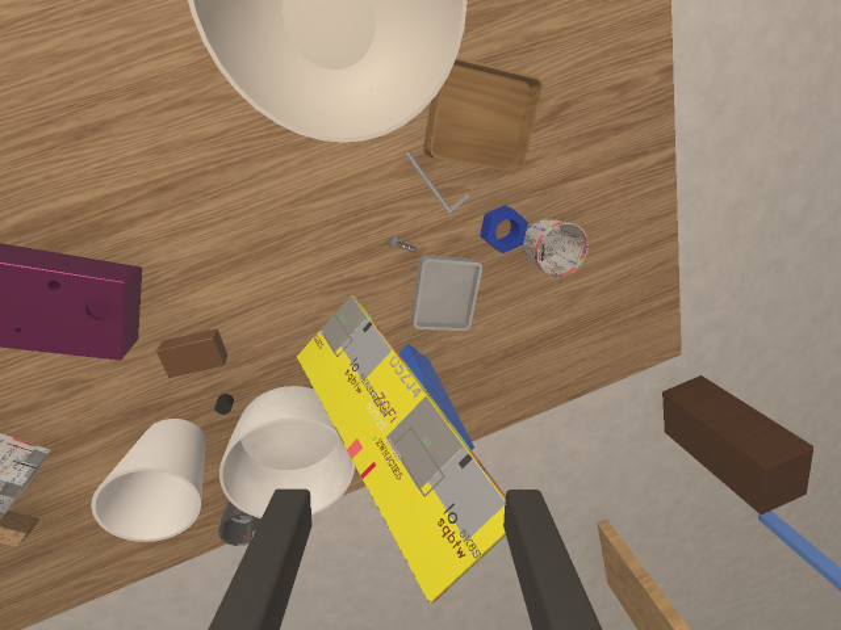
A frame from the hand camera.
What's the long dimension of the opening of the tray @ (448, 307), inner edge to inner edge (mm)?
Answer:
69 millimeters
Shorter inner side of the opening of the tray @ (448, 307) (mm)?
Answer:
56 millimeters
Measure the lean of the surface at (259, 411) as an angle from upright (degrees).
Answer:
7 degrees
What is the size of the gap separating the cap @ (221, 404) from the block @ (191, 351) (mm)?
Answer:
41 millimeters
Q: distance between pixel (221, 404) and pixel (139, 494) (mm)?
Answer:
108 millimeters
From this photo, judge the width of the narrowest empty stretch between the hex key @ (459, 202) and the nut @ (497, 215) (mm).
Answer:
24 millimeters
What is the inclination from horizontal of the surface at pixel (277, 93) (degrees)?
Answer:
57 degrees
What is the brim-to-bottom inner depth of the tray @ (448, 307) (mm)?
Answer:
11 millimeters
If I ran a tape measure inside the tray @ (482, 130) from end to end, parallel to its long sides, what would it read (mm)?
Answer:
86 millimeters
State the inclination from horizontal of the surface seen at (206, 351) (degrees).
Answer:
0 degrees
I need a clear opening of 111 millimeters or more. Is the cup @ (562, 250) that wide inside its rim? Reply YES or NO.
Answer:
NO
